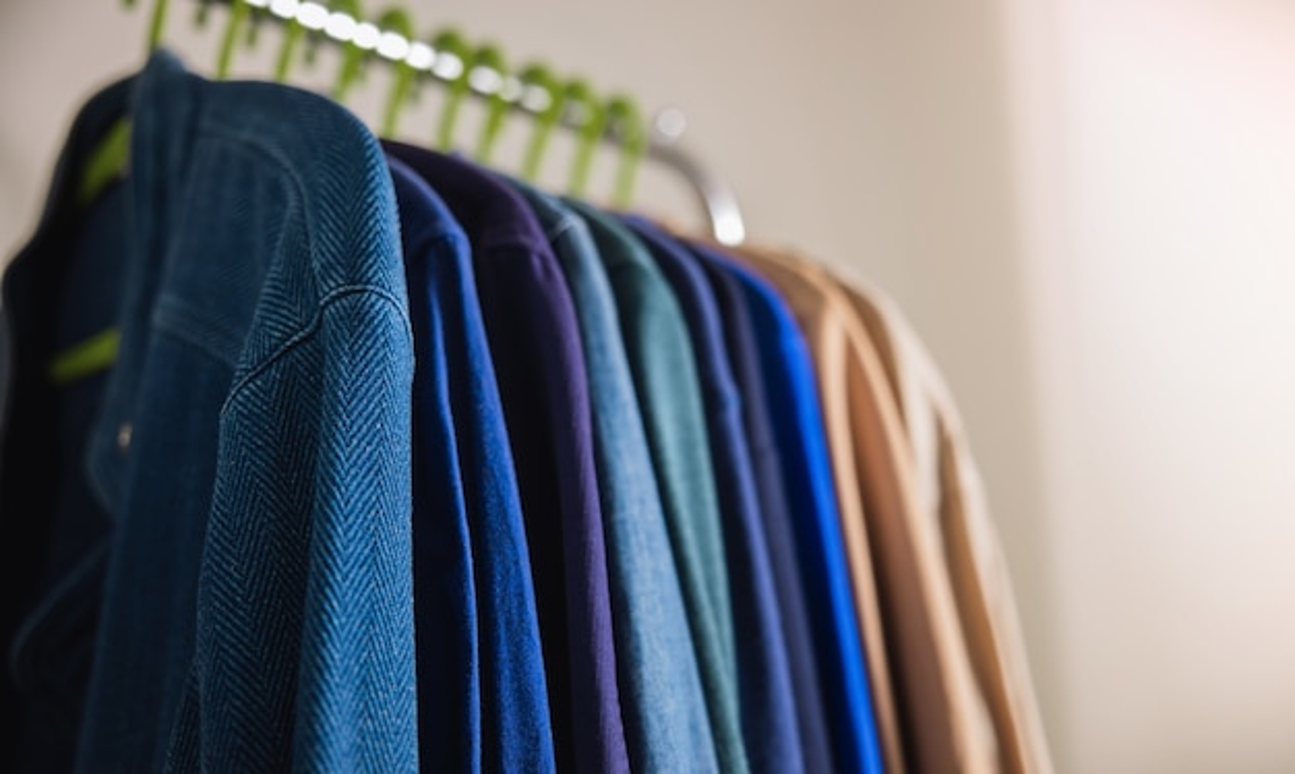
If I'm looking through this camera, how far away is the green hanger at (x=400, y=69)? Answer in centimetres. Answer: 84.3cm.
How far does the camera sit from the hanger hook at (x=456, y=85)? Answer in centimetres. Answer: About 86.3cm from the camera.
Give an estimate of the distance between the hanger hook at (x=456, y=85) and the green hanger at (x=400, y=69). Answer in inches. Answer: Approximately 1.5in.
